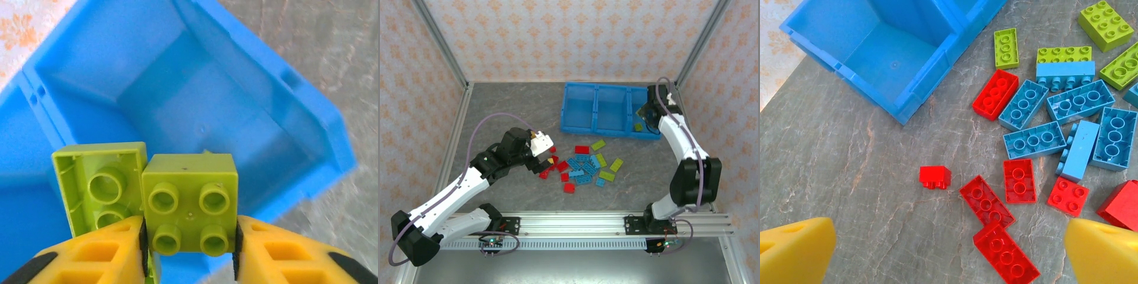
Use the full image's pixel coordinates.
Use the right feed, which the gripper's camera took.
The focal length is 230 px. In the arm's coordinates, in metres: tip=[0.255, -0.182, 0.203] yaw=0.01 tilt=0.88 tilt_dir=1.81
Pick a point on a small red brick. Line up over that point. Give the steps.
Small red brick: at (935, 176)
Where the gripper would land: (992, 234)
Error right in the image ≈ -0.063 m
Error up in the image ≈ 0.066 m
Image right, in the arm's axes = (cos(yaw), sin(yaw)) = (cos(0.01), sin(0.01)) = (1.000, 0.010)
Image up, in the arm's axes = (-sin(yaw), cos(yaw)) = (-0.010, 1.000)
Move = error right × image right + error up × image up = -0.063 × (1.000, 0.010) + 0.066 × (-0.010, 1.000) = (-0.064, 0.065) m
Target = tip + move = (0.255, -0.182) + (-0.064, 0.065) = (0.191, -0.117) m
Length of the move = √((-0.064)² + 0.065²) = 0.091 m
Lined up to begin with (within 0.02 m)? 0.091 ≥ 0.02, so no
